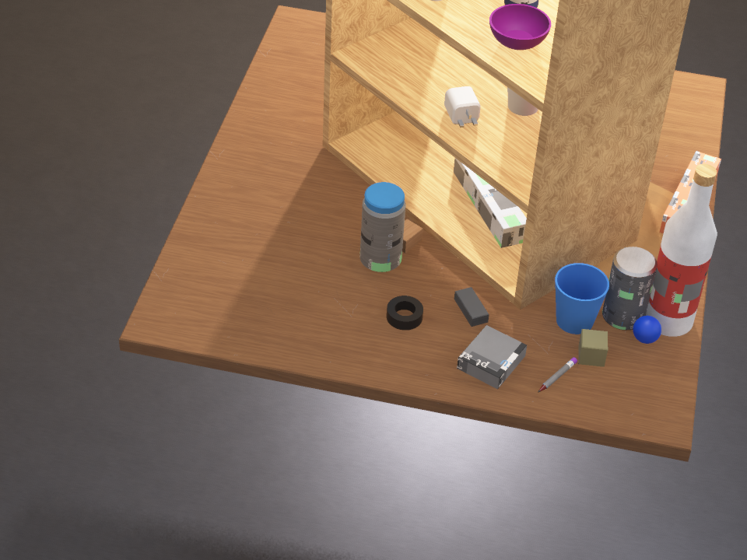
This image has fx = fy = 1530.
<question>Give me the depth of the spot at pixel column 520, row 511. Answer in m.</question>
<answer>2.93 m</answer>
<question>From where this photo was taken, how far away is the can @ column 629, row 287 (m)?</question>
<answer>2.29 m</answer>
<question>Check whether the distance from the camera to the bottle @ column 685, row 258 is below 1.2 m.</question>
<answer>no</answer>
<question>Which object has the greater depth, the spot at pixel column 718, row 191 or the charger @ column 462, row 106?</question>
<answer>the spot at pixel column 718, row 191</answer>
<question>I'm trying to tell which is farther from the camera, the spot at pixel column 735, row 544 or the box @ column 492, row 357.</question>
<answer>the spot at pixel column 735, row 544</answer>
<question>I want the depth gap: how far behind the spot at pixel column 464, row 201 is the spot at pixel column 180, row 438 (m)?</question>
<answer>0.49 m</answer>
